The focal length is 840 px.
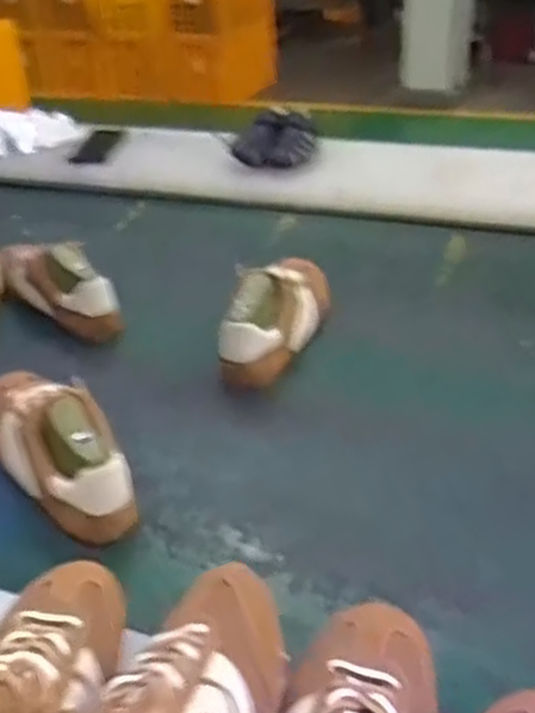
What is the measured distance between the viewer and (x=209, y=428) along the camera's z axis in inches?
35.12

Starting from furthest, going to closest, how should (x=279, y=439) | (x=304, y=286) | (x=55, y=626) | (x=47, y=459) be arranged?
(x=304, y=286) → (x=279, y=439) → (x=47, y=459) → (x=55, y=626)

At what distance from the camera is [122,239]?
54.05 inches

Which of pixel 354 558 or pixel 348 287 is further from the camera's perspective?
pixel 348 287

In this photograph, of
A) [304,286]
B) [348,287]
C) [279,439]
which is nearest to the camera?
[279,439]

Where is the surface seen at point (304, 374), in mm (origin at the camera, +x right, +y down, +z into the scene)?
(41, 21, 955)

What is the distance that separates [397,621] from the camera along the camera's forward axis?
1.748 ft

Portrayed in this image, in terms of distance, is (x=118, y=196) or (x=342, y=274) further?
(x=118, y=196)

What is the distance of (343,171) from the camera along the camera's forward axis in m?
1.404

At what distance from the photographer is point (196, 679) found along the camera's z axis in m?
0.435

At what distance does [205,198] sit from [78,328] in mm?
451

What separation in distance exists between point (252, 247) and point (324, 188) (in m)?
0.170

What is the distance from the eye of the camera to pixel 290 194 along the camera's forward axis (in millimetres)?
1356

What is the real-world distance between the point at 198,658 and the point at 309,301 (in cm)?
62.7

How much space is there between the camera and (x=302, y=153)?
1.417 metres

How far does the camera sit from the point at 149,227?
138.5cm

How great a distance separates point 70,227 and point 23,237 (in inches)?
4.49

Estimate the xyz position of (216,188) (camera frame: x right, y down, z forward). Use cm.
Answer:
(-8.8, -28.3, 141.6)

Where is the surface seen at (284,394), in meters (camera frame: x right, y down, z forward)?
(0.018, 0.042, 0.930)

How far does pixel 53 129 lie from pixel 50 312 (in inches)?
25.48

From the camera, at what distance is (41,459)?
756 mm

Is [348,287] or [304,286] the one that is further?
[348,287]

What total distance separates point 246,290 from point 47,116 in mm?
899
